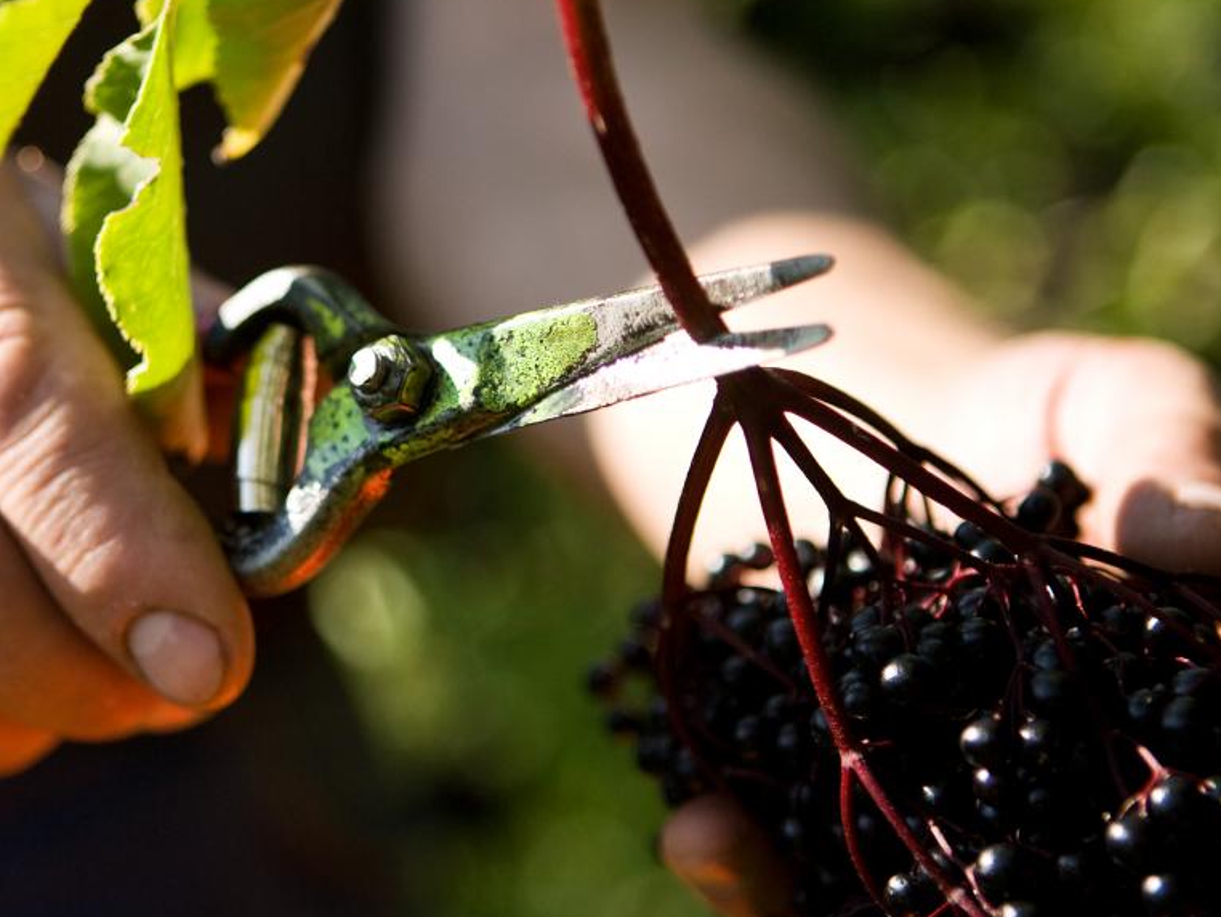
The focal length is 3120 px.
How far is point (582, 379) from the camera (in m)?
0.531
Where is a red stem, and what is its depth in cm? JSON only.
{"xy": [619, 121], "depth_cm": 47.1}
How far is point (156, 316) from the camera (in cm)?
51.4
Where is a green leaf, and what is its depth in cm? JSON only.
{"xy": [225, 40], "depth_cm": 51.1}
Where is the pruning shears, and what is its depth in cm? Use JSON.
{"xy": [431, 393], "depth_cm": 55.1}
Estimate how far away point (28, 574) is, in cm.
58.8
